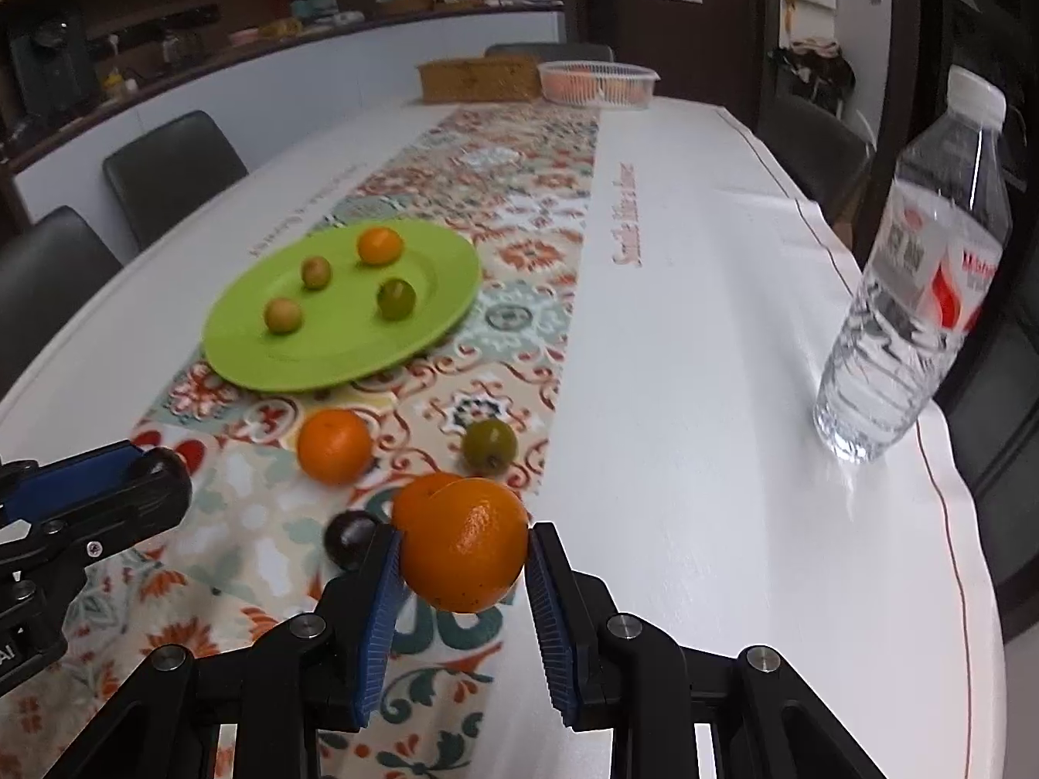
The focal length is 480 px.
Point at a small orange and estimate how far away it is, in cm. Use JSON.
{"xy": [335, 442], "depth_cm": 22.4}
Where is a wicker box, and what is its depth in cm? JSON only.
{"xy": [468, 79], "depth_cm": 85.1}
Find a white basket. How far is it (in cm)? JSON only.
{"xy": [571, 83], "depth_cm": 77.9}
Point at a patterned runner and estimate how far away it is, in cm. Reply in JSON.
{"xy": [502, 177], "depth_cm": 51.7}
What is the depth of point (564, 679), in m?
0.072
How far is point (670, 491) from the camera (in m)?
0.219
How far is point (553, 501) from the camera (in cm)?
22.3
